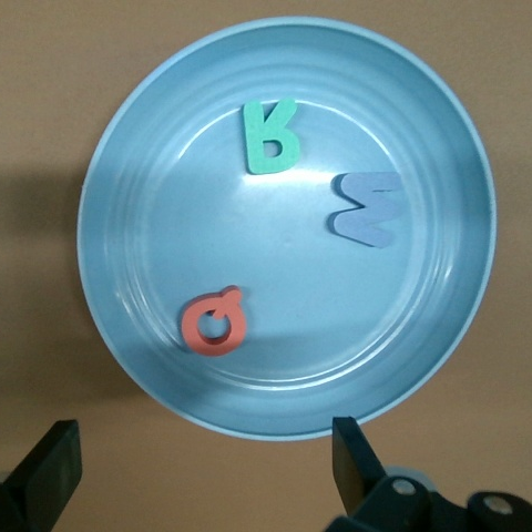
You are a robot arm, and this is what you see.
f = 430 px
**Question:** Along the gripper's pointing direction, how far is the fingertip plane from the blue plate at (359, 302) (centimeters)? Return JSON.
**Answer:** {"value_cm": 6}

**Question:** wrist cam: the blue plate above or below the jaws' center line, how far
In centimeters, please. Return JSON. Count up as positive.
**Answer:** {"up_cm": 3}

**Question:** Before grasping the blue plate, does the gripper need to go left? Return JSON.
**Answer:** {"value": false}

